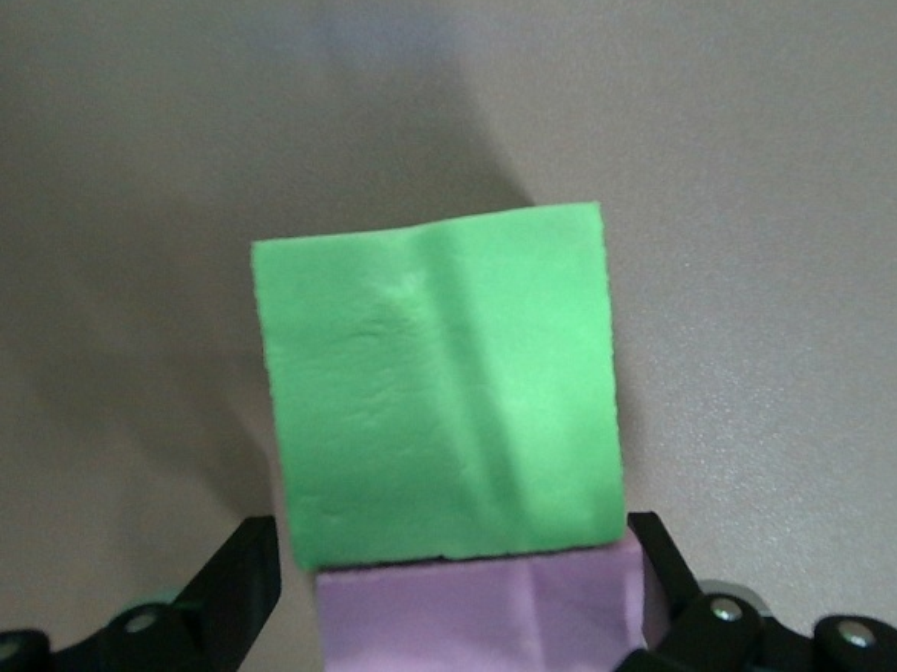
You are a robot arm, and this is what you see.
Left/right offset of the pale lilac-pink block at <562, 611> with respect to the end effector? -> Best guess: 2.3 cm right.
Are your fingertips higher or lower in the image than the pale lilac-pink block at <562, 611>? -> The fingertips are higher in the image.
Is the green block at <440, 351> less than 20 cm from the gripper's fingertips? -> yes
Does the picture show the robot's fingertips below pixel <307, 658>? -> No.
